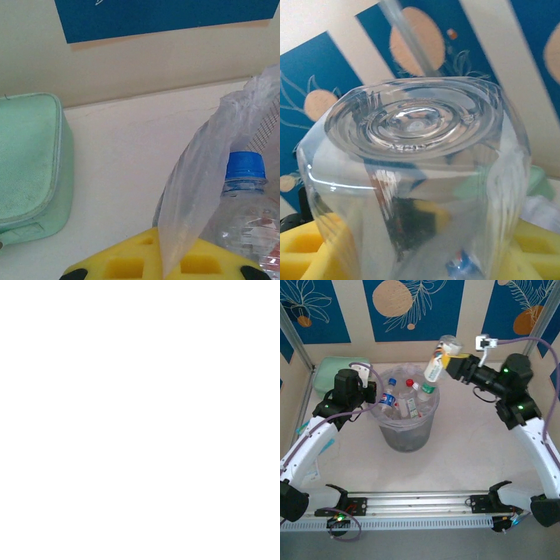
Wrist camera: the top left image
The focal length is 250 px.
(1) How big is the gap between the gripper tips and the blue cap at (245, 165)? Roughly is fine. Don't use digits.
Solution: Eight centimetres
